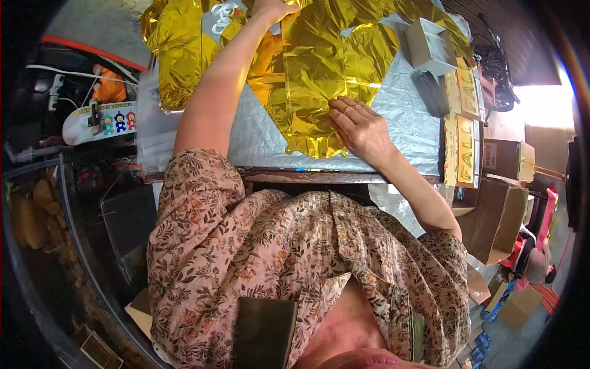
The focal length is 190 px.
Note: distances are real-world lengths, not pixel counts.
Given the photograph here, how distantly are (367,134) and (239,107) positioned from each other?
0.810 feet

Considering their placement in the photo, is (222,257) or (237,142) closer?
(222,257)

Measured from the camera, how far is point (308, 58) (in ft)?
1.07

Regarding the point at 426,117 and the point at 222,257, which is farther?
the point at 426,117

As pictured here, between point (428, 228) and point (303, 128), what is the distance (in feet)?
1.10

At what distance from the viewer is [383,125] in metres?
0.29

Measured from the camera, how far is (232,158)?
0.37 meters

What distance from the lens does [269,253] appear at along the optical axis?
192 millimetres

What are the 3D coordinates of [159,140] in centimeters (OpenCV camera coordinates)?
(-30.7, -10.2, 35.6)

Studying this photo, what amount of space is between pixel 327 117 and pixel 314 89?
64mm

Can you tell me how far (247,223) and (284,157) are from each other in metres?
0.17

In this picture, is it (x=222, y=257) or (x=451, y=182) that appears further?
(x=451, y=182)

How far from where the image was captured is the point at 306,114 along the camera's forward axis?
1.149 ft

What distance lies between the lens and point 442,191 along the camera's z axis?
812 millimetres

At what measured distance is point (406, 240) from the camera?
29.8 cm

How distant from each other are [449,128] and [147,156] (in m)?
0.73

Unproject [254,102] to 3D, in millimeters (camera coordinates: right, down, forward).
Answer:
(-72, -162, 348)

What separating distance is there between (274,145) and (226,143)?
0.12 m

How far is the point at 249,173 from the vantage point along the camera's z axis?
370 millimetres

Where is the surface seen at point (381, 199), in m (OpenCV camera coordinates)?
(0.557, 0.098, 1.066)

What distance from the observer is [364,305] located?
0.564ft
